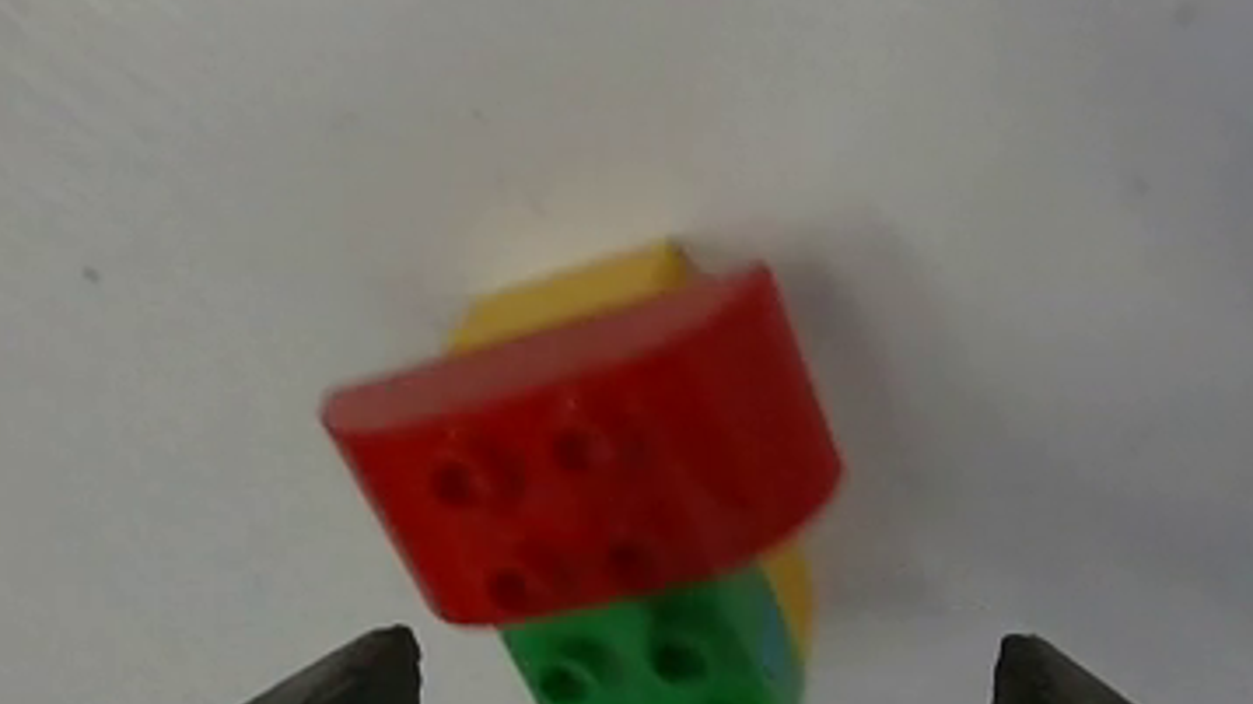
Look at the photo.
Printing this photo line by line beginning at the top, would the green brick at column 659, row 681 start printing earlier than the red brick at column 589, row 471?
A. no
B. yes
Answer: A
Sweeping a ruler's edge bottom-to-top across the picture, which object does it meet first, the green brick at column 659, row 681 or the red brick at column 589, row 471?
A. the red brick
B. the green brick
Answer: B
